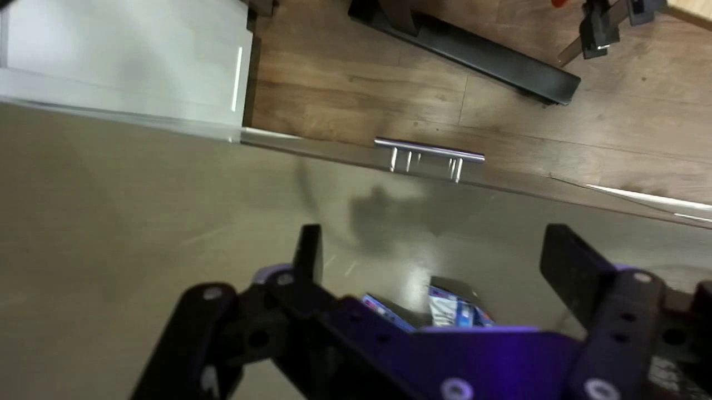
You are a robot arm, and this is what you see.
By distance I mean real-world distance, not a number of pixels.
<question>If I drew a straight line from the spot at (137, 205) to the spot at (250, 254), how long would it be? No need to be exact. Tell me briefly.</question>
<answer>Around 13cm, point to point.</answer>
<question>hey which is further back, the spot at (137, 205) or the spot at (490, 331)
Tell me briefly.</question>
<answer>The farther one is the spot at (137, 205).</answer>
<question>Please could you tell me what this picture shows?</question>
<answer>It shows a black gripper above a greyish surface with some blue-and-white packaging on it, with a metal handle at the edge and a wood-look floor beyond.</answer>
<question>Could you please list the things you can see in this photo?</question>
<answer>I can see a black gripper, blue-and-white packaging, a greyish surface, a metal bar handle, a white panel, a black bar and a wood-look floor.</answer>
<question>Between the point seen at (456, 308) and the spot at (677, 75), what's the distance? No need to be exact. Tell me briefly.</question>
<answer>Around 109cm.</answer>
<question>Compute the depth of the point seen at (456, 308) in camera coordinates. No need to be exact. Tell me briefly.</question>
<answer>34cm, roughly.</answer>
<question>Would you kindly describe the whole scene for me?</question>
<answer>The camera looks down past a black gripper with a purple sheen at a smooth, greyish surface, where some blue-and-white packaging lies partly hidden by the gripper. A shiny metal bar handle is at the surface's far edge. Beyond it are a wood-look floor with a black bar on it and a white panel at the upper left.</answer>
